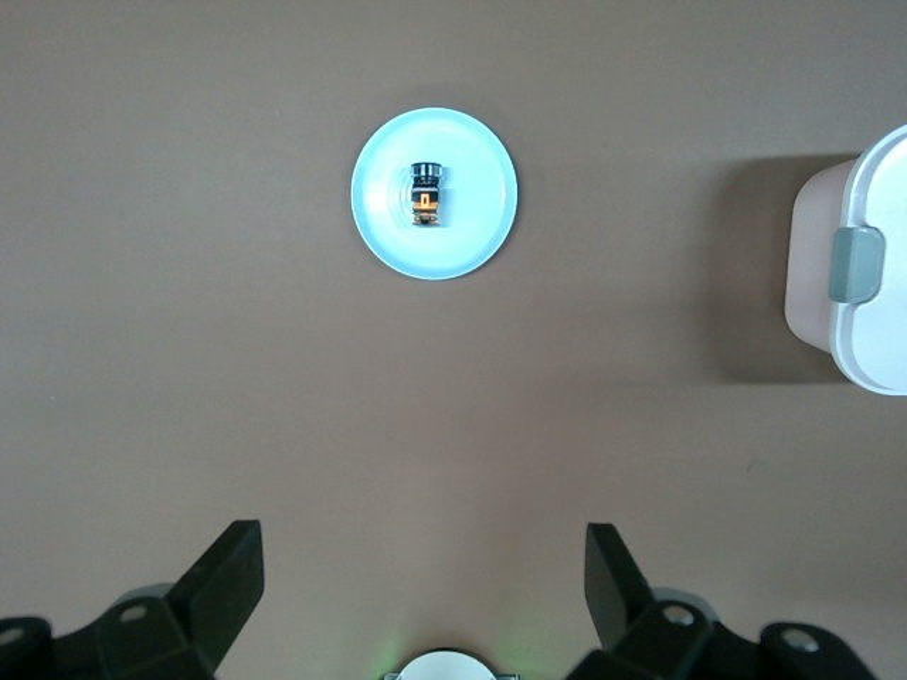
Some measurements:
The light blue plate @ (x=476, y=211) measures 183 millimetres across.
